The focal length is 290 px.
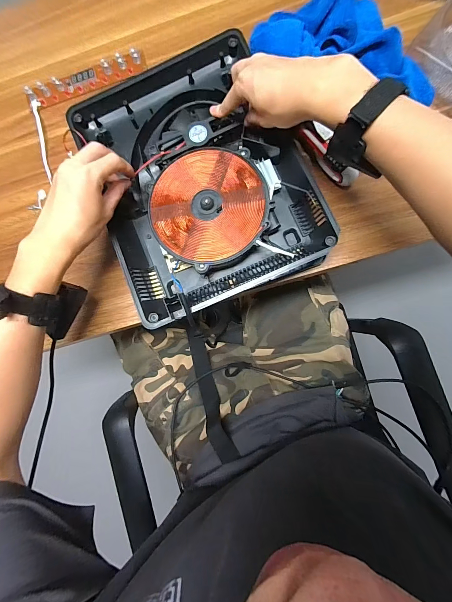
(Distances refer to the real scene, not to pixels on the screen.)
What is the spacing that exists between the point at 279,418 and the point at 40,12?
32.00 inches

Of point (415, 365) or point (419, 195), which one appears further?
point (415, 365)

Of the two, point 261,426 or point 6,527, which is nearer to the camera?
point 6,527

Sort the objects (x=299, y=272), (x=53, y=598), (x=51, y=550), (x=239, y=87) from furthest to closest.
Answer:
1. (x=299, y=272)
2. (x=239, y=87)
3. (x=51, y=550)
4. (x=53, y=598)

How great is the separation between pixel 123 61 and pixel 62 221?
0.336 meters

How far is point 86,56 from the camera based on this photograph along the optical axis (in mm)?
487

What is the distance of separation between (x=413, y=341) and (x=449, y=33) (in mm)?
471

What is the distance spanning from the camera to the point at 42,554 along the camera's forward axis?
250 mm

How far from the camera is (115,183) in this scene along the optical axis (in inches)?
14.17

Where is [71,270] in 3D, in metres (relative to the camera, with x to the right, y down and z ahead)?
(-0.240, -0.048, 0.446)

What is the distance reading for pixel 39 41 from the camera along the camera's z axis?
0.498m

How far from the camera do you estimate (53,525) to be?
0.271 metres

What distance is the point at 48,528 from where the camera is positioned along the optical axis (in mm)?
266

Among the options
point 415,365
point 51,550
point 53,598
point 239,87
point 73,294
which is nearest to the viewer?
point 53,598

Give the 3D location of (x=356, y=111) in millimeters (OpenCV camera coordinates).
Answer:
(113, -165, 249)

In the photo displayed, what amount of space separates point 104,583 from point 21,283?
299 millimetres

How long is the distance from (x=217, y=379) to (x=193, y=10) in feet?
2.146

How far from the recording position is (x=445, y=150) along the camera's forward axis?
0.230 metres

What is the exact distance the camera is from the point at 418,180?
0.248 meters

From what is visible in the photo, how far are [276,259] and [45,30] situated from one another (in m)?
0.569

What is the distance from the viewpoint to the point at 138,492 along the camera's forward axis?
486 mm

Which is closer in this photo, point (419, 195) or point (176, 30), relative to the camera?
point (419, 195)

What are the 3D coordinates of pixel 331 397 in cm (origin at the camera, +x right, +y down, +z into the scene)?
(18.5, 17.0, 50.2)
